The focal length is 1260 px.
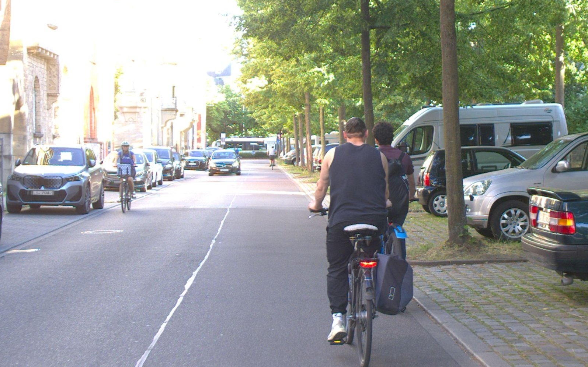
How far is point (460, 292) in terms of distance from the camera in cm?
1346

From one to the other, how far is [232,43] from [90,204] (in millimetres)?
38143

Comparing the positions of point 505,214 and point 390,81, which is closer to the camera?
point 505,214

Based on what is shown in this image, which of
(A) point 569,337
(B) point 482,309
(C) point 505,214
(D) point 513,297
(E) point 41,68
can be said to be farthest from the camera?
(E) point 41,68

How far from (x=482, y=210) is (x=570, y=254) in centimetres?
745

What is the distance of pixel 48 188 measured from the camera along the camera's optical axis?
28373 mm

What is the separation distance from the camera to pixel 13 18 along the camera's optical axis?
140ft

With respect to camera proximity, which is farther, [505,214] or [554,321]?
[505,214]

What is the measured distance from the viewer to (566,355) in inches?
367

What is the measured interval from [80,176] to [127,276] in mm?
13715

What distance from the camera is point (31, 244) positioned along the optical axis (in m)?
20.5

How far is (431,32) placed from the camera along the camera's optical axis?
28.9m

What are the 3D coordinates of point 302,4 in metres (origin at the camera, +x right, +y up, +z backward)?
(0.18, 3.96, -28.08)

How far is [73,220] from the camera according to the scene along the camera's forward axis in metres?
26.3

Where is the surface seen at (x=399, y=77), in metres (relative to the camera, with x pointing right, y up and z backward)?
(2.39, 2.41, -28.72)

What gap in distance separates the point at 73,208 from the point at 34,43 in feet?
43.8

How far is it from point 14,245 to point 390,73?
11.5 m

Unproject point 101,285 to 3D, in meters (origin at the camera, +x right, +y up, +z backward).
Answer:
(-2.15, -1.14, -14.16)

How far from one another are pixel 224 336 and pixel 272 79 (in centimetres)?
5558

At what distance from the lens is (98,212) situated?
29112mm

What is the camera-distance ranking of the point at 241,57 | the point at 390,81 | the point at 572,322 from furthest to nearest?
1. the point at 241,57
2. the point at 390,81
3. the point at 572,322

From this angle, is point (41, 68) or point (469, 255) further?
point (41, 68)

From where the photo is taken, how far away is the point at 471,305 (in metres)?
12.3
